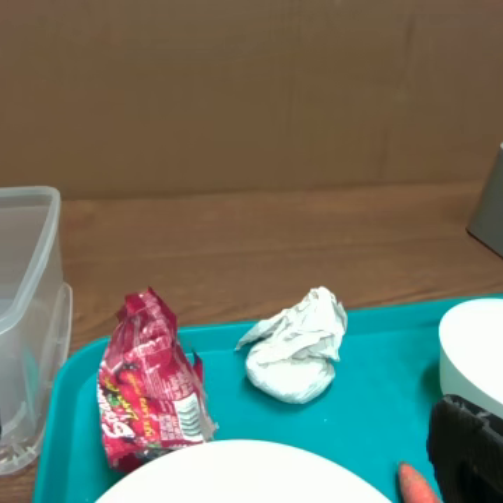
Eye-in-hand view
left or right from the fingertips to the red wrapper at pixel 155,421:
Left.
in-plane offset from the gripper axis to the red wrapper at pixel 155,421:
3.4 centimetres to the left and 13.2 centimetres down.
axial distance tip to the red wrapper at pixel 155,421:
12.3 centimetres.
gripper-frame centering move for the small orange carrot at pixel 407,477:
10.5 centimetres to the right and 14.5 centimetres down.
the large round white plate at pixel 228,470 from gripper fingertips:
17.0 centimetres.
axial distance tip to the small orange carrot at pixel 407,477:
9.6 centimetres.
